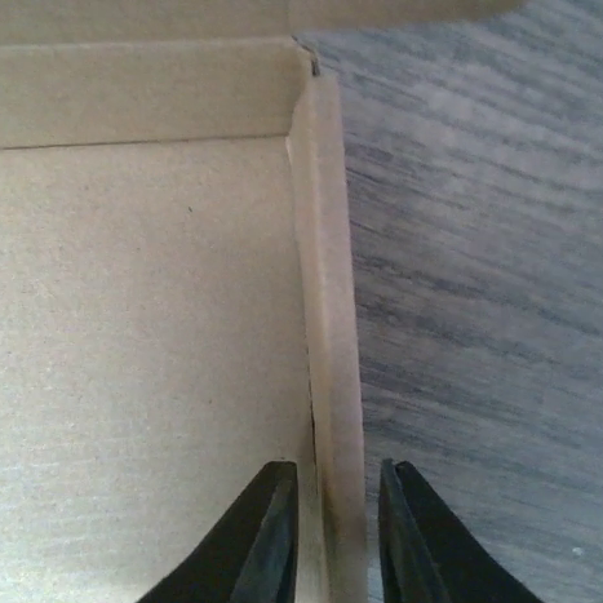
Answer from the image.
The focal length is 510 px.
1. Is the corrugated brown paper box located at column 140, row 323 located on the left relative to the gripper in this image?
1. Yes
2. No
1. Yes
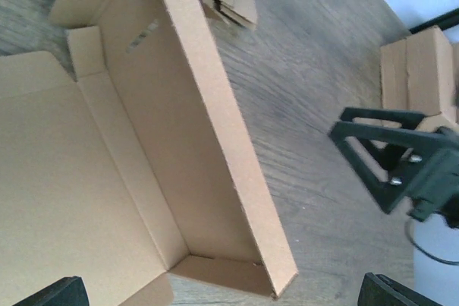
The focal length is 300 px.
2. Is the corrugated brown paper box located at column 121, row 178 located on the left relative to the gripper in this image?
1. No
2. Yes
2. Yes
